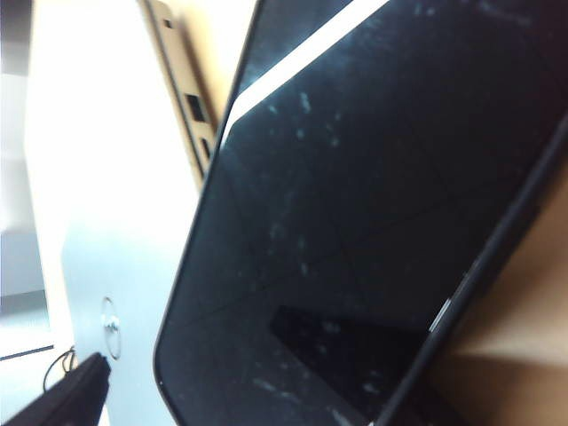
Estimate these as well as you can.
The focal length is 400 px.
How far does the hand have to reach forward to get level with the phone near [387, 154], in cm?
1.1 cm.
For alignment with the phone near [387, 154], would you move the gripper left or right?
Right.
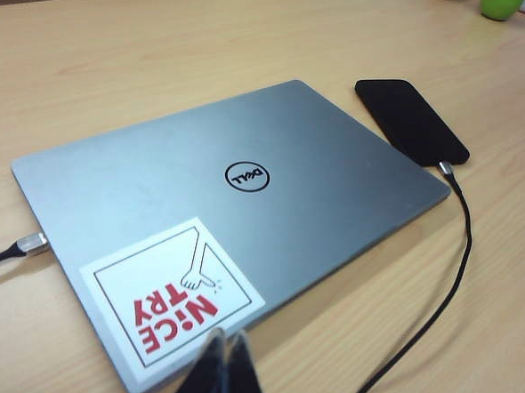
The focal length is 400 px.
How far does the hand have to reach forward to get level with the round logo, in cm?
25.5 cm.
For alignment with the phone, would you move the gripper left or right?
Right.
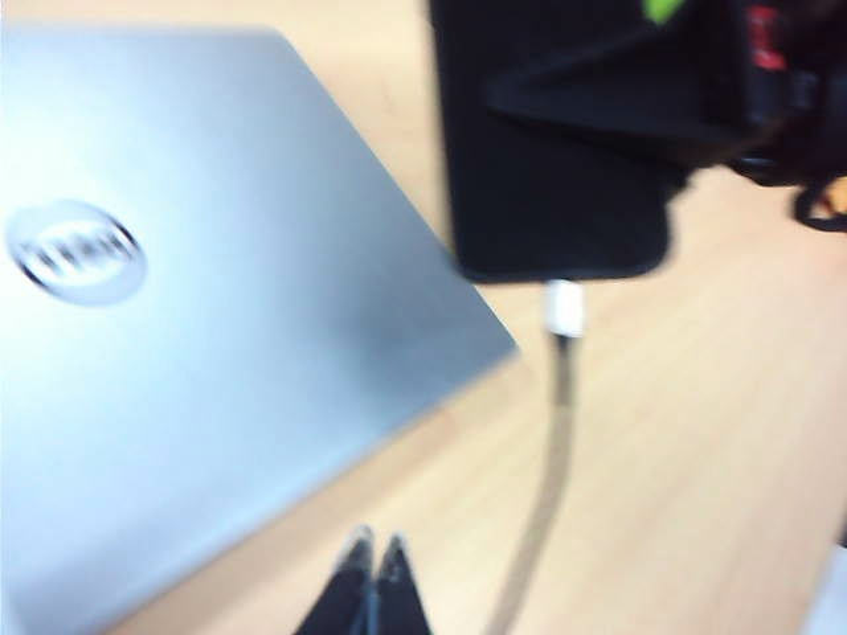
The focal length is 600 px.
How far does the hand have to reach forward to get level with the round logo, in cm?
13.9 cm.
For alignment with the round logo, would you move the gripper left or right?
Left.
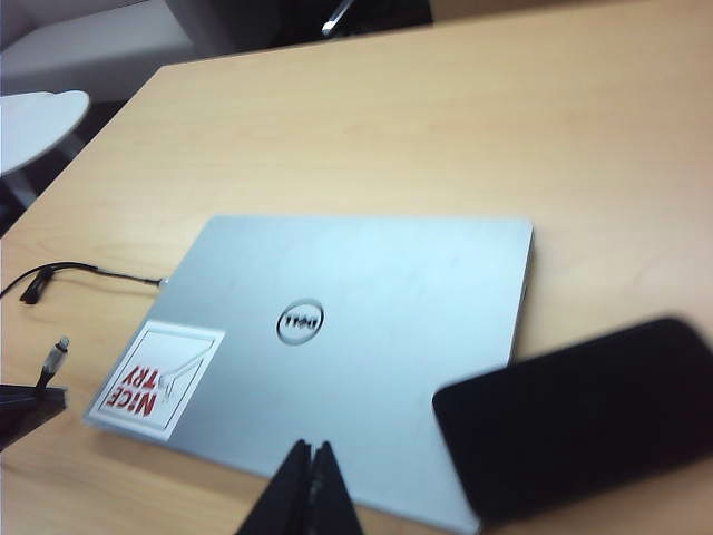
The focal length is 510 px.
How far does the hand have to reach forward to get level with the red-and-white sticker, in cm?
22.6 cm.
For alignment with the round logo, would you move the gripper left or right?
Left.
